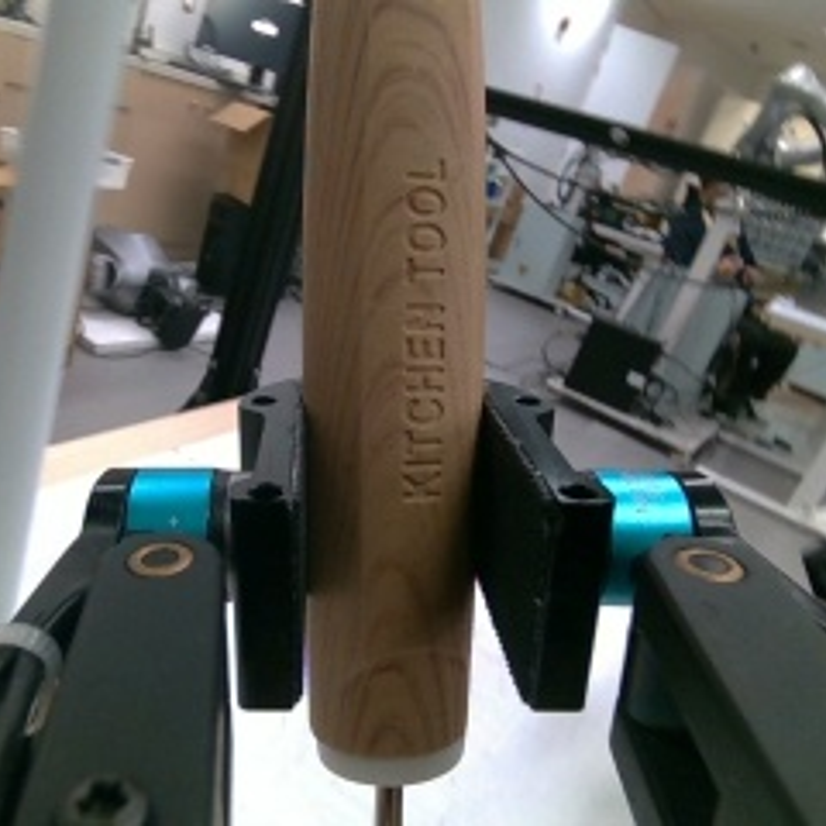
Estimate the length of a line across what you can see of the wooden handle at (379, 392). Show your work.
Real size: about 1.9 cm
Edge pixels: (304, 392), (480, 392)
Size in pixels = 480 - 304 = 176 px
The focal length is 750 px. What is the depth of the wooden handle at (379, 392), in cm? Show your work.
Depth = focal length * real size / size in pixels = 750 * 1.9 / 176 = 8.1 cm
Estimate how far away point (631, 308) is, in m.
3.440
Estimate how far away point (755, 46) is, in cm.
479.3
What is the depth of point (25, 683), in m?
0.062
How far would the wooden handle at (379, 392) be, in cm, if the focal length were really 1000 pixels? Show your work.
Depth = focal length * real size / size in pixels = 1000 * 1.9 / 176 = 10.8 cm
